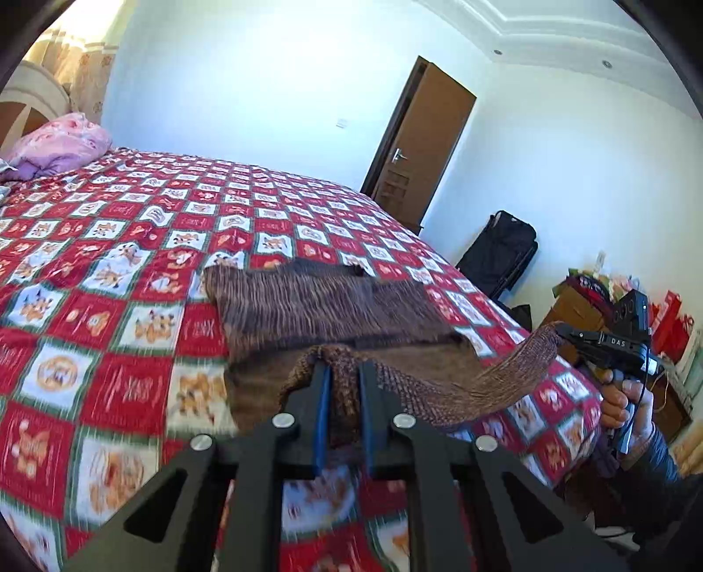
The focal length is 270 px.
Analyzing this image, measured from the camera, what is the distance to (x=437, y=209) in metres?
2.829

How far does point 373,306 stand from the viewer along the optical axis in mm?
444

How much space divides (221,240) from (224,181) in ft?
1.669

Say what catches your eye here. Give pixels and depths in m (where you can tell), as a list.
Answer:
- brown knit sweater (317, 308): 0.384 m
- bed (110, 247)
- black bag (505, 251): 1.891 m
- brown door (422, 145): 2.294 m

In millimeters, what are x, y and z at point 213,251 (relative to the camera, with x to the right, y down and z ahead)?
(-234, -87, 439)

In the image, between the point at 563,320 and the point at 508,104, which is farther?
the point at 508,104

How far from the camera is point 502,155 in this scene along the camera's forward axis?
198.3 cm

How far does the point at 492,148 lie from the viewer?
6.815 ft

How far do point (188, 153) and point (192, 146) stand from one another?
2.83 inches

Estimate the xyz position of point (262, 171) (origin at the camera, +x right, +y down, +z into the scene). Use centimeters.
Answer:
(-38.8, -61.4, 114.5)

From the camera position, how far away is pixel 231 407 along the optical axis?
0.712 ft

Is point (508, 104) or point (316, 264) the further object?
point (508, 104)

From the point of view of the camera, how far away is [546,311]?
1.618m

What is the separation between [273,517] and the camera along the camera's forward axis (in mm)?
44

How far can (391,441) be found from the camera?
7.1 cm

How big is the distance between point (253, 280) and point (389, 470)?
35.8cm

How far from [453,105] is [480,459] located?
3112 millimetres

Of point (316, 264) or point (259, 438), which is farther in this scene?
point (316, 264)
